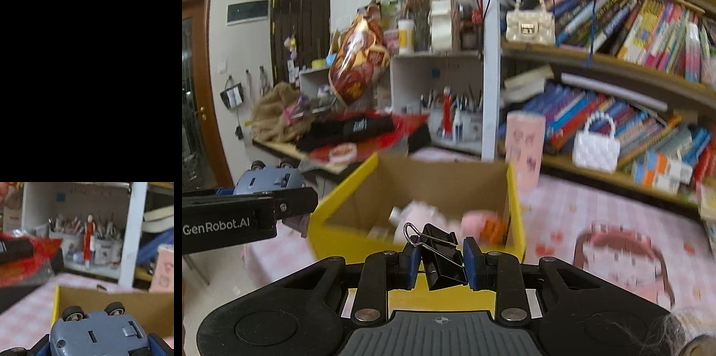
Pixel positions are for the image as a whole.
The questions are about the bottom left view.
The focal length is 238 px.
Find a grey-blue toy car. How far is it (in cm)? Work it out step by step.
Location: (98, 345)
Opposite edges: (50, 348), (147, 339)
Size in the image = √((147 - 50)² + (348 - 339)²) = 97 px
Real size ≈ 5.3 cm
Distance from the camera = focal length · real size / size in the image = 238 · 5.3 / 97 = 13.0 cm
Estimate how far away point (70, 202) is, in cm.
99.1
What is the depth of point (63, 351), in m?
0.113
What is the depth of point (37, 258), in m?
0.686
